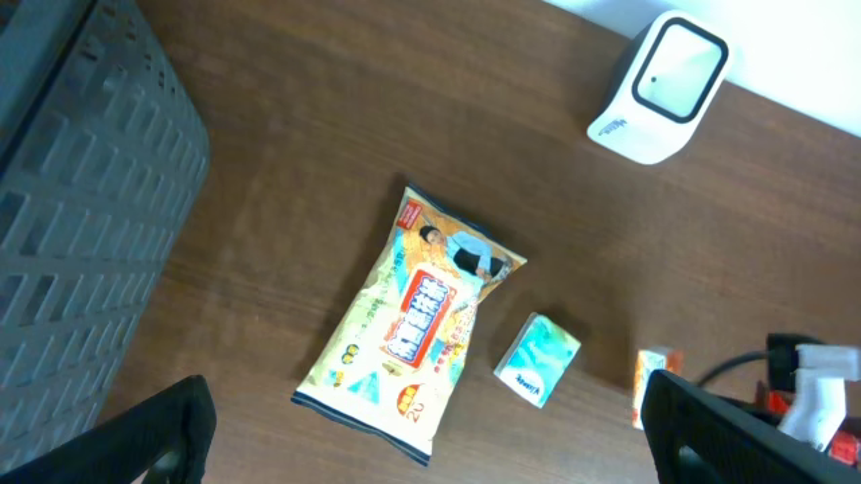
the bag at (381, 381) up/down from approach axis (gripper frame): 21.4 centimeters down
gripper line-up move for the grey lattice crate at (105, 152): 17.3 centimeters to the left; 1.4 centimeters up
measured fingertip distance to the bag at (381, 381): 31.6 centimeters
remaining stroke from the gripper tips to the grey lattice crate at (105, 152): 15.6 centimeters
